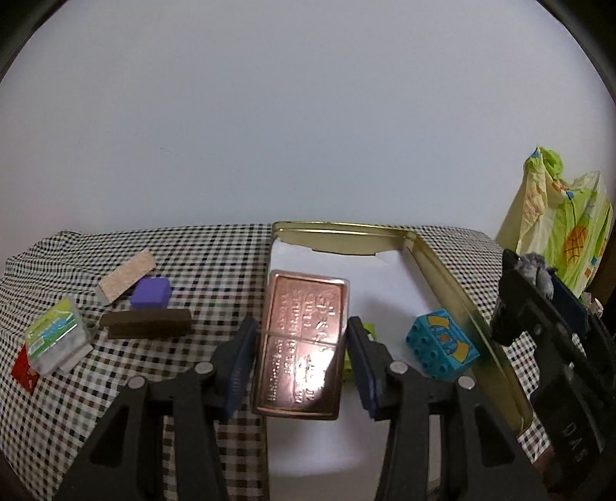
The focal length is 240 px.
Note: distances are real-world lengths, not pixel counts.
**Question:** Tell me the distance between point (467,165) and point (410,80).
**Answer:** 0.223 meters

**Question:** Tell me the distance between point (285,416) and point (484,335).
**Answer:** 0.188 meters

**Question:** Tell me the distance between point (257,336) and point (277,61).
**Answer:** 0.342 meters

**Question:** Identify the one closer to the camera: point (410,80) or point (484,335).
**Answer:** point (484,335)

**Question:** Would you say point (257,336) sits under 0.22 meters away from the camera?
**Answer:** yes

